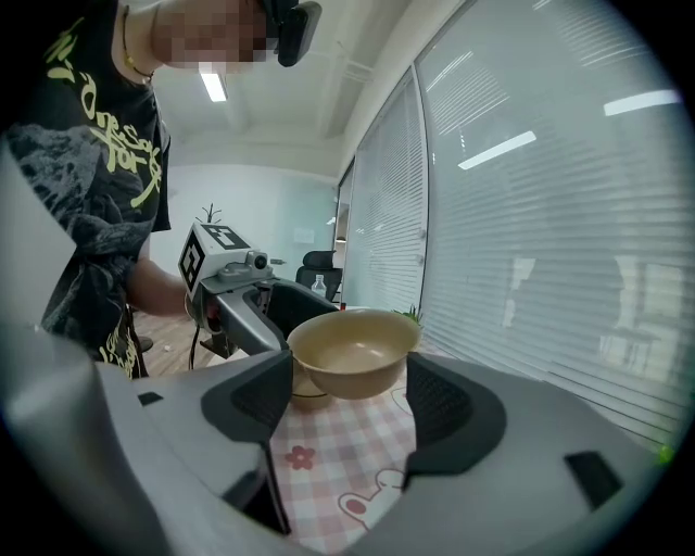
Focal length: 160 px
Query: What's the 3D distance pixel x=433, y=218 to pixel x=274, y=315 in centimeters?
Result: 61.3
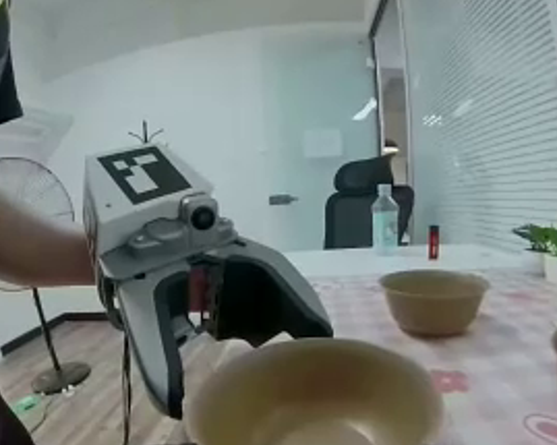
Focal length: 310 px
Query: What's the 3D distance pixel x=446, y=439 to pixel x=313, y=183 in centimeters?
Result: 242.2
